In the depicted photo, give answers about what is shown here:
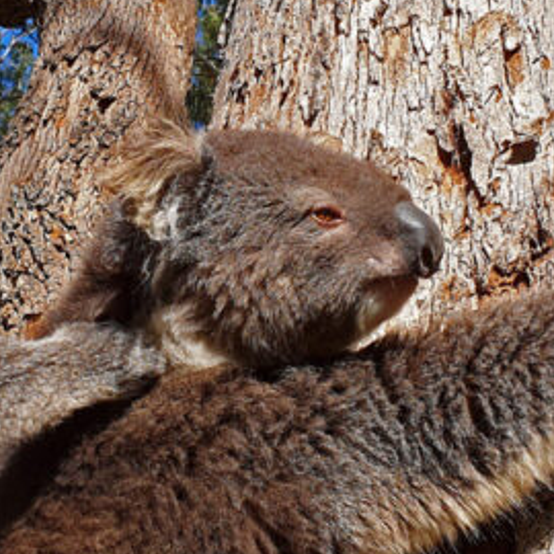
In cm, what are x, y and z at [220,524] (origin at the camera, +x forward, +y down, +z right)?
(265, 45, -10)

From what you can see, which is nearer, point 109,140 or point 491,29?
point 491,29

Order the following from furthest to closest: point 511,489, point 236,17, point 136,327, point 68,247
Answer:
point 68,247, point 236,17, point 136,327, point 511,489

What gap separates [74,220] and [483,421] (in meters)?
2.26

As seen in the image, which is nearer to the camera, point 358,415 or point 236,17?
point 358,415

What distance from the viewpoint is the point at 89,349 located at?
2.97 meters

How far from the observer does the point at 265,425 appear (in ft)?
8.95

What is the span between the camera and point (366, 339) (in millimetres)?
3092

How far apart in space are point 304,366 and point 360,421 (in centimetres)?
23

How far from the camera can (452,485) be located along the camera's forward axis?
2.63m

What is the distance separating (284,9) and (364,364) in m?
1.06

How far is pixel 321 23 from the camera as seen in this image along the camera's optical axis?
3.32 m

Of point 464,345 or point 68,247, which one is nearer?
point 464,345

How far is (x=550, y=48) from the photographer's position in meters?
2.93

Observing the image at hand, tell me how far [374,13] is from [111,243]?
0.77 m

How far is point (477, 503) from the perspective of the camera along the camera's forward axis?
260 cm

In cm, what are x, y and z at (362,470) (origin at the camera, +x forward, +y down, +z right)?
(266, 35, 15)

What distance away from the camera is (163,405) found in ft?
9.39

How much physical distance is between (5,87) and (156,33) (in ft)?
44.7

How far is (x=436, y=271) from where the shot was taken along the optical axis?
287 centimetres

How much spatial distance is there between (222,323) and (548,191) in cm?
70

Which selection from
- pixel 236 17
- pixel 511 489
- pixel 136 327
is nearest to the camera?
pixel 511 489

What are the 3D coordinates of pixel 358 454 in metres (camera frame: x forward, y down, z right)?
(2.67, 0.32, 0.15)
